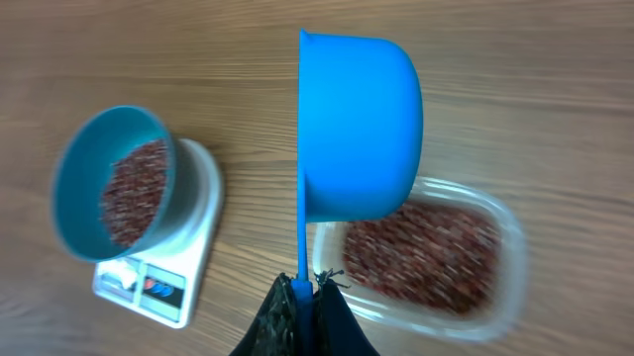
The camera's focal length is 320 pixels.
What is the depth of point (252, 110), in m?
0.423
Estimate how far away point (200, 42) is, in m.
0.481
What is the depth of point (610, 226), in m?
0.278
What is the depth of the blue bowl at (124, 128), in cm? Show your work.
Real span ≈ 16.8 cm
Opposite edges: (107, 259), (124, 106)
Apparent span = √((124 − 107)² + (259 − 106)²) = 154 px
Distance from the camera = focal length × real span ÷ apparent span = 320 × 16.8 ÷ 154 = 34.9 cm
